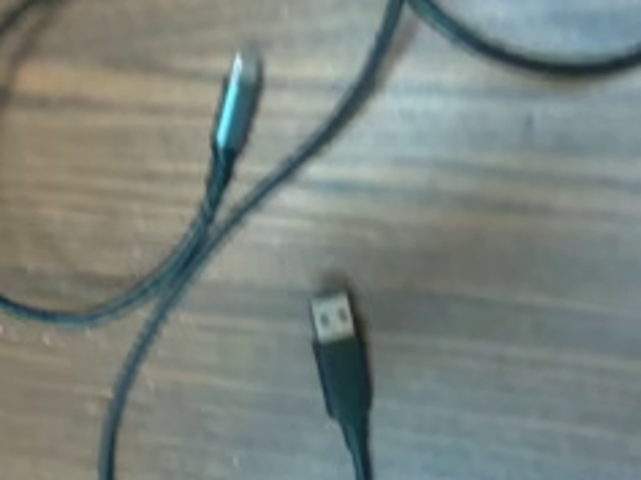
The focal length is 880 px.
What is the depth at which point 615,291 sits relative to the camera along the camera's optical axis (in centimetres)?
26.4

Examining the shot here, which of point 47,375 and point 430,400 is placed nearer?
point 430,400

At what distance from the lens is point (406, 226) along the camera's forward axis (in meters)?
0.27

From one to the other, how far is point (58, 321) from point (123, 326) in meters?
0.02

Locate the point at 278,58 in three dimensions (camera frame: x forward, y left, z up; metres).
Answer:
(0.276, 0.014, 0.056)

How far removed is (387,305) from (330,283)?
0.02 meters

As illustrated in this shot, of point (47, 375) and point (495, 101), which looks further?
point (47, 375)

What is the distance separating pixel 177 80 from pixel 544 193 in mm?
117

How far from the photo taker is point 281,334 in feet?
0.94

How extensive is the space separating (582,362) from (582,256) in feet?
0.10

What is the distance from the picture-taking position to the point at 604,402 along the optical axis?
0.879 ft

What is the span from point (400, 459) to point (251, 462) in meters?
0.05

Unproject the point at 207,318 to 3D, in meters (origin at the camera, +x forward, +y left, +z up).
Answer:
(0.289, 0.038, -0.026)

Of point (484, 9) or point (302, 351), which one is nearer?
point (484, 9)

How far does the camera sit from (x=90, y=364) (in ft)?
0.98

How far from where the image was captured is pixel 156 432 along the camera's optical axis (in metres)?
0.30

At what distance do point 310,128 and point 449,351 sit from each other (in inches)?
3.15

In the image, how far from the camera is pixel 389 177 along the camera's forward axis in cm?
27.3

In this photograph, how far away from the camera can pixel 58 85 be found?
0.29 meters

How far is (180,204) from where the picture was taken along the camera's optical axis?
0.29m

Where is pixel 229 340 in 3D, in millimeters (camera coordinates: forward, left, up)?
(289, 31, -33)
